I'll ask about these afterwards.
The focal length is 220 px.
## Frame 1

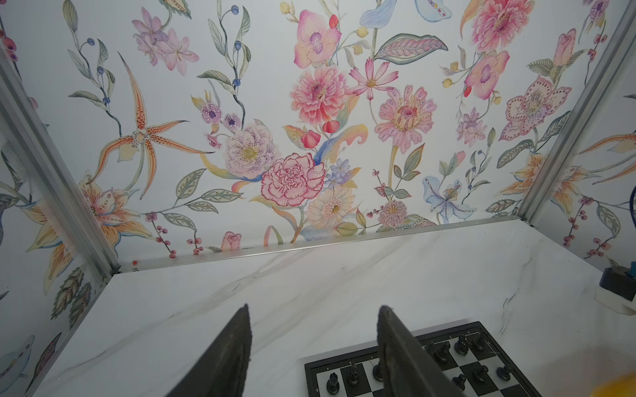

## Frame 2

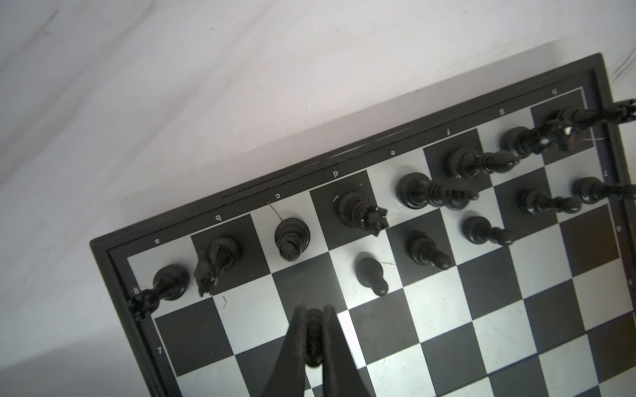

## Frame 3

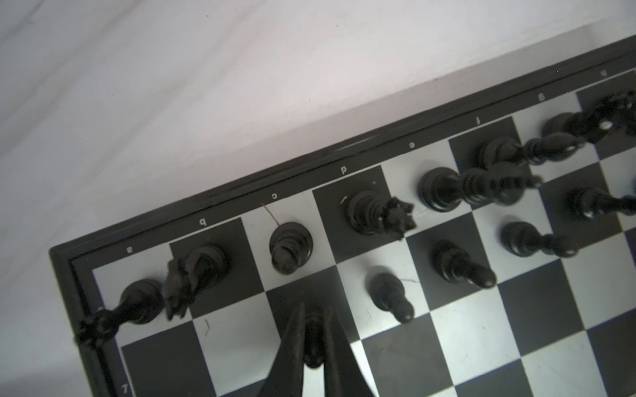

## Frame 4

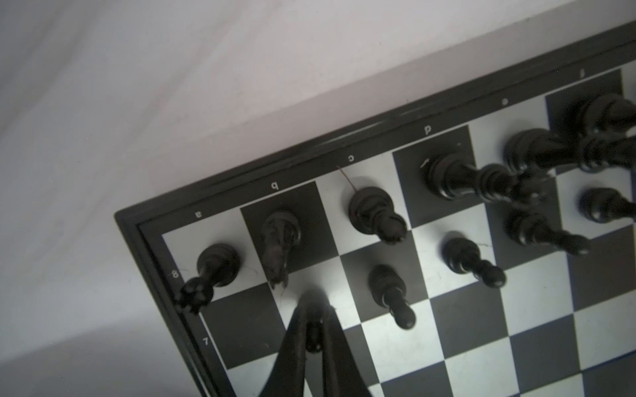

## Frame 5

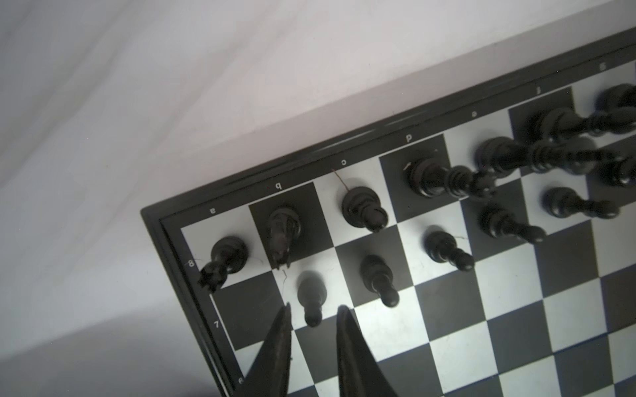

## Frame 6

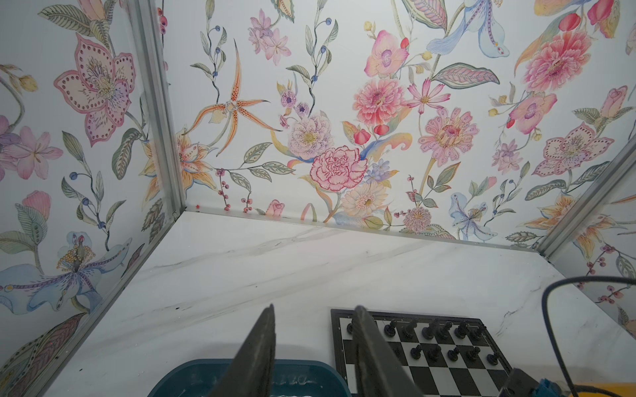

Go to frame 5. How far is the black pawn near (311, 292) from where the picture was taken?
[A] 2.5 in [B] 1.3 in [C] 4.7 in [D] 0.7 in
[C] 4.7 in

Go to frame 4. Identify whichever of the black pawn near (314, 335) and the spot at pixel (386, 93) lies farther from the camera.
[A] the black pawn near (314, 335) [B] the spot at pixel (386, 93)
[B] the spot at pixel (386, 93)

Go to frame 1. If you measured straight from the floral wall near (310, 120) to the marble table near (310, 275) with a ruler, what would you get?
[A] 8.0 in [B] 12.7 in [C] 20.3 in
[B] 12.7 in

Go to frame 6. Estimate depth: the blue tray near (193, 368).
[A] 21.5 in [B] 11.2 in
[B] 11.2 in

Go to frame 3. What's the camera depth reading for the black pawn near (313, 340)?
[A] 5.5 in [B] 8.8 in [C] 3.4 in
[C] 3.4 in

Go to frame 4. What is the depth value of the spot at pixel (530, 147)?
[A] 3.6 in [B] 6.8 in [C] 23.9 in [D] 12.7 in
[A] 3.6 in

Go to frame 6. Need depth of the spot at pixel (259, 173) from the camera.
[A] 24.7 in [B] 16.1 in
[A] 24.7 in

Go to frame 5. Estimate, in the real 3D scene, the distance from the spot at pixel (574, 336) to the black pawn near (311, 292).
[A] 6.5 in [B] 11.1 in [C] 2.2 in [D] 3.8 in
[A] 6.5 in

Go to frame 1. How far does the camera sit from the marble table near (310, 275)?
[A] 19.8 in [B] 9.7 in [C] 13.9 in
[A] 19.8 in

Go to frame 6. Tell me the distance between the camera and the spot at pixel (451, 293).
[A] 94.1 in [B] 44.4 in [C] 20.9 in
[C] 20.9 in

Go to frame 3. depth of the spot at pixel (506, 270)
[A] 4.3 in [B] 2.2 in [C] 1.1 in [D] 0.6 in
[A] 4.3 in

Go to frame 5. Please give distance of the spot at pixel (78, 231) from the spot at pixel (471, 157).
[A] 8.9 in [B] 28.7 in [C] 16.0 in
[A] 8.9 in

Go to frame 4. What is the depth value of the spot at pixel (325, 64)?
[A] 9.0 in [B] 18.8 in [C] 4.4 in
[C] 4.4 in

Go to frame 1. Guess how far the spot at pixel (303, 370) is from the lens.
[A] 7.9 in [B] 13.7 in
[B] 13.7 in

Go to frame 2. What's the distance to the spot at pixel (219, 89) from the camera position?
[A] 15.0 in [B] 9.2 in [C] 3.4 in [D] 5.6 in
[D] 5.6 in

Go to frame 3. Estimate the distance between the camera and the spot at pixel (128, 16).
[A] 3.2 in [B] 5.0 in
[B] 5.0 in

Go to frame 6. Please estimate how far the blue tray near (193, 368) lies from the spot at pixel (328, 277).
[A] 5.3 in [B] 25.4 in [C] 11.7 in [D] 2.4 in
[C] 11.7 in

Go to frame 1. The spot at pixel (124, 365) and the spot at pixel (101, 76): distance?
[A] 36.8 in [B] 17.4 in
[B] 17.4 in

